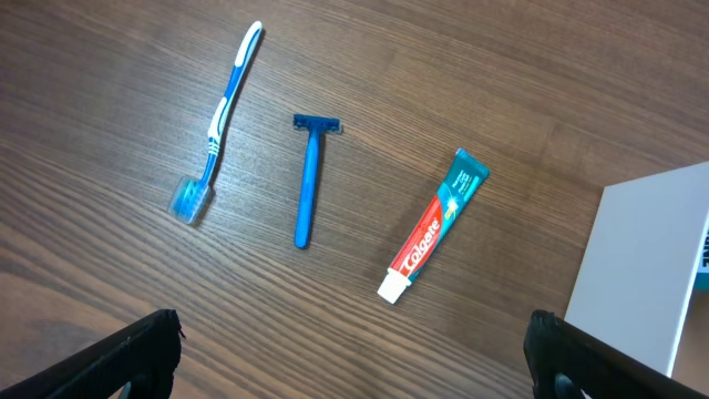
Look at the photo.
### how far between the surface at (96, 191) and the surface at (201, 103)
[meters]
~0.113 m

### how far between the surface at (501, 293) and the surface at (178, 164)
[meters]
~0.297 m

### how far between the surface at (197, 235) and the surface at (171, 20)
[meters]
~0.201 m

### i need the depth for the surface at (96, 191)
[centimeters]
~29.8 cm

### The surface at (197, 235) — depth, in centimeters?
~29.8 cm

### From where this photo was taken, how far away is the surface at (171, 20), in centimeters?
~32.8 cm

